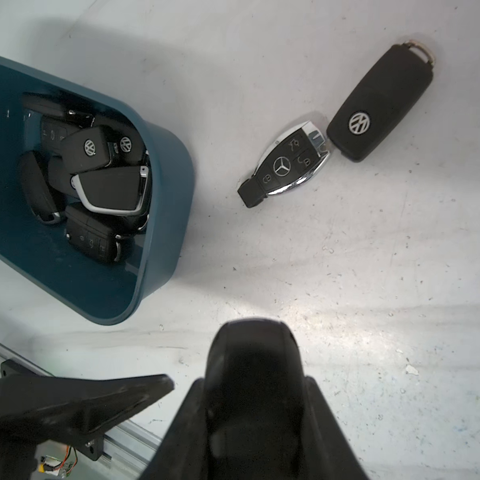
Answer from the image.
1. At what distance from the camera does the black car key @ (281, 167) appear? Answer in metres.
About 0.197 m.
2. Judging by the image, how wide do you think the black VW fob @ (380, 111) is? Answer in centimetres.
About 3.4 cm.
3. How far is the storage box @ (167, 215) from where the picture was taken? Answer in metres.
About 0.200 m.
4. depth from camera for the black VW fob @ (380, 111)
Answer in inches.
About 6.6 in.
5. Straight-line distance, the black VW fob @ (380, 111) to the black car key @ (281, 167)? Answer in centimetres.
About 7.0 cm.
